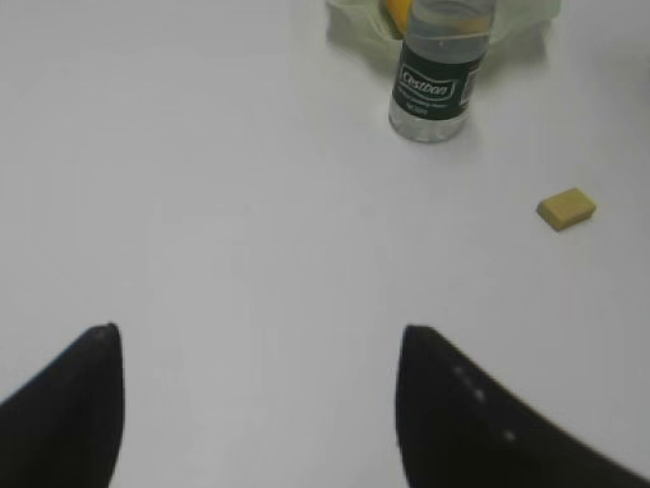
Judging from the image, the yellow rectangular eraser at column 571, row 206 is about three centimetres long.
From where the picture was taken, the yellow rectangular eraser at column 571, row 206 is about forty-three centimetres away.
